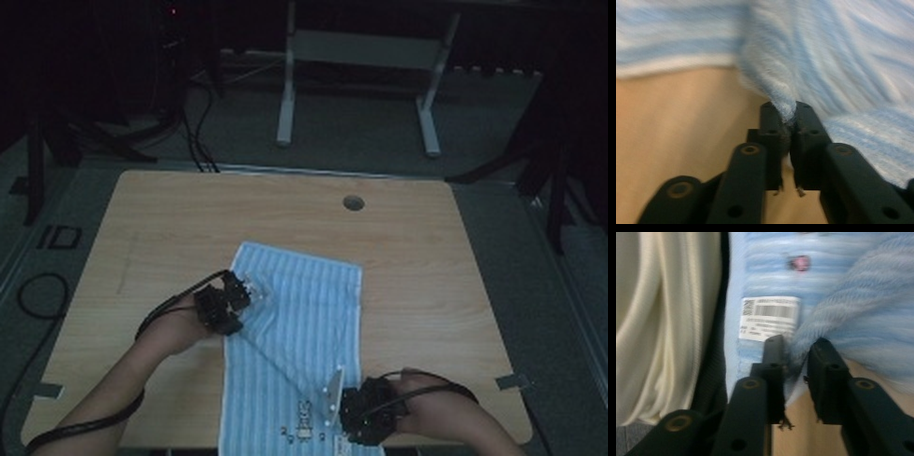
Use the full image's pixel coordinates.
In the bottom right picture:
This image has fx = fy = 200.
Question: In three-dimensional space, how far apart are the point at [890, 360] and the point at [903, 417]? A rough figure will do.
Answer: 5 cm

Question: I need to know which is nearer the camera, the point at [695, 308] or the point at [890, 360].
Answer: the point at [890, 360]

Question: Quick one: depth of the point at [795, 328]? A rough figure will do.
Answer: 11 cm

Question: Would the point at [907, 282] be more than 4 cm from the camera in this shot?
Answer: yes

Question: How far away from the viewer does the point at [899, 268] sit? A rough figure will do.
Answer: 9 cm

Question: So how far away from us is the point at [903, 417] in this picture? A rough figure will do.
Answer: 5 cm

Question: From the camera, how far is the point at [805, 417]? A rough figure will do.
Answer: 12 cm

